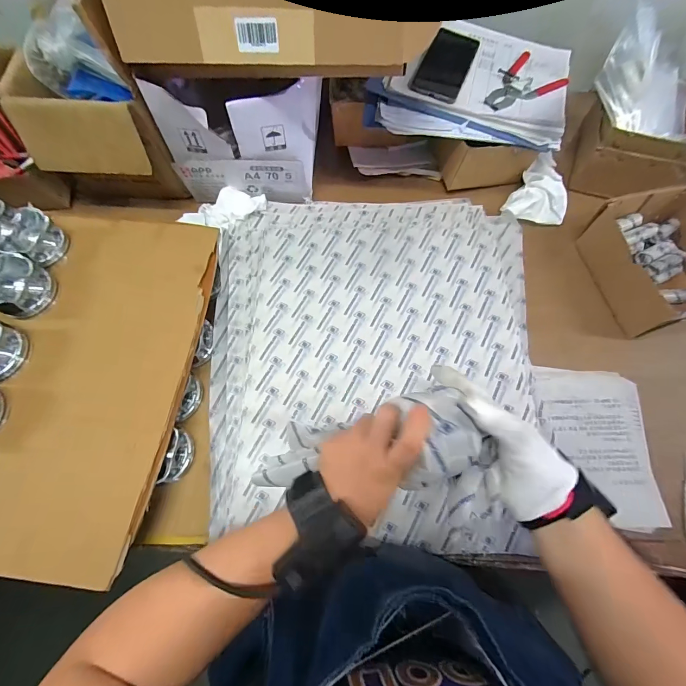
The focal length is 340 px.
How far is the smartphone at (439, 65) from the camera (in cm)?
57.2
